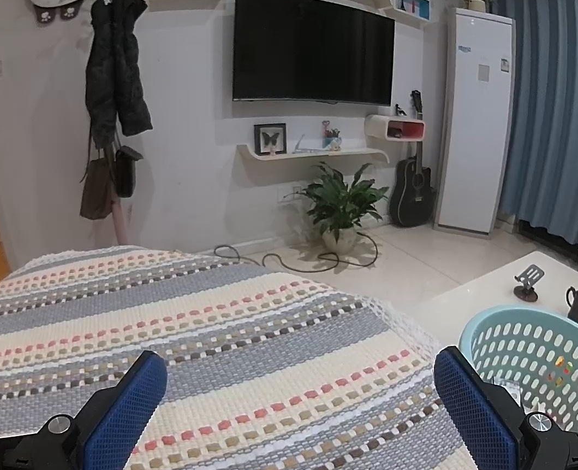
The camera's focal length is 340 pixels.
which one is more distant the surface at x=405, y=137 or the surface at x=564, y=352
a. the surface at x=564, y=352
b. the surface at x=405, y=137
b
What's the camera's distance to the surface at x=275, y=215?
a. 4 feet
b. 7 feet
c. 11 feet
b
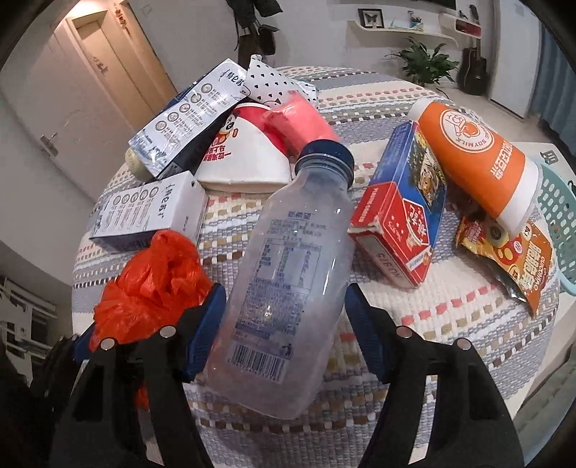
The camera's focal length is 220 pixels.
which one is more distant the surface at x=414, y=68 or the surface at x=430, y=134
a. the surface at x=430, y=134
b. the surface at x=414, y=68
b
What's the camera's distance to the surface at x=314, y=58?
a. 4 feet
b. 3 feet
a
